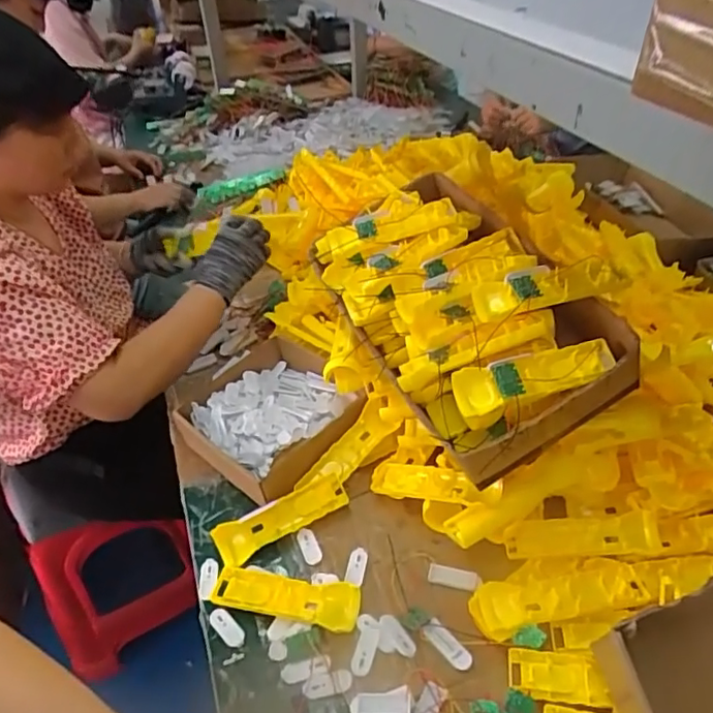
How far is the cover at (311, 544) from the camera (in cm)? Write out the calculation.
Edges: (301, 528), (317, 565)
True size ≈ 4.7 cm
Size in the image = √((317 − 301)² + (565 − 528)²) = 40 px
Focal length ≈ 590 px
Depth = focal length × true size ÷ size in the image = 590 × 4.7 ÷ 40 = 69.3 cm
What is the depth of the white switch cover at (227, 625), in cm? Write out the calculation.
Edges: (212, 610), (241, 646)
True size ≈ 4.9 cm
Size in the image = √((241 − 212)² + (646 − 610)²) = 46 px
Depth = focal length × true size ÷ size in the image = 590 × 4.9 ÷ 46 = 62.8 cm
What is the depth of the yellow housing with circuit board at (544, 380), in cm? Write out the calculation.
Edges: (456, 405), (605, 341)
True size ≈ 16.4 cm
Size in the image = √((605 − 456)² + (405 − 341)²) = 162 px
Depth = focal length × true size ÷ size in the image = 590 × 16.4 ÷ 162 = 59.7 cm
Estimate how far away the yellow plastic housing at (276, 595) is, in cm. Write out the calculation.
Edges: (217, 579), (359, 612)
True size ≈ 16.0 cm
Size in the image = √((359 − 217)² + (612 − 579)²) = 146 px
Depth = focal length × true size ÷ size in the image = 590 × 16.0 ÷ 146 = 64.7 cm
